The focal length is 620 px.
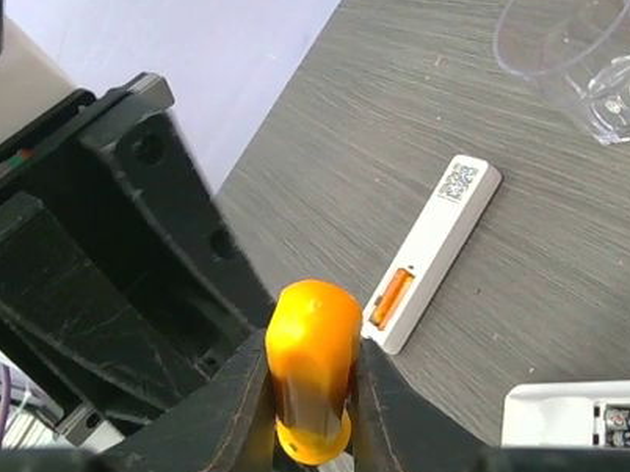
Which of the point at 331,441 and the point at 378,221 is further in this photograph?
the point at 378,221

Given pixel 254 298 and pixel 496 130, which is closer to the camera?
pixel 254 298

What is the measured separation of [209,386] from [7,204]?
0.072 m

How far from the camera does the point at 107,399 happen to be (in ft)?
0.587

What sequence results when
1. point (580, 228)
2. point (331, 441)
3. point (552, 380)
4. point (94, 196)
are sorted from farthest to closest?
point (580, 228) > point (552, 380) > point (94, 196) > point (331, 441)

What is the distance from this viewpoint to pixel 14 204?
140 mm

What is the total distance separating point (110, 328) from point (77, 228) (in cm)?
2.8

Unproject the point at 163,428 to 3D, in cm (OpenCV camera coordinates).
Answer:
(-2.1, 2.7, 8.4)

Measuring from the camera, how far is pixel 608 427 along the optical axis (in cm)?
28.5

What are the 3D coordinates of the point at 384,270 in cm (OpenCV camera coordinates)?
(5.5, 2.7, 47.9)

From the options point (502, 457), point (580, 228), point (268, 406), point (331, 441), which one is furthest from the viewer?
point (580, 228)

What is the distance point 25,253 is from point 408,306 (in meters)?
0.313

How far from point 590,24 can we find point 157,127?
1.029ft

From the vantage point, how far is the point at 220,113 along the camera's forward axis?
79.8cm

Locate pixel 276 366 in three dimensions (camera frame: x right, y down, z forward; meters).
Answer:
(-0.007, 0.025, 0.115)

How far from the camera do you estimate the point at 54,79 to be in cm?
16.4

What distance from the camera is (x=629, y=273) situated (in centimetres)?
33.0

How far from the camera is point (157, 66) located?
0.745 m

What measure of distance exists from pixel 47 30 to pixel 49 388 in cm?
60.8

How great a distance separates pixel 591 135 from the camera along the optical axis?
14.81 inches

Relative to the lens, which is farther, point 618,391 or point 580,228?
point 580,228

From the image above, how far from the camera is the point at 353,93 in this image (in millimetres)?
625

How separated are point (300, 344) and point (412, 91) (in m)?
0.478
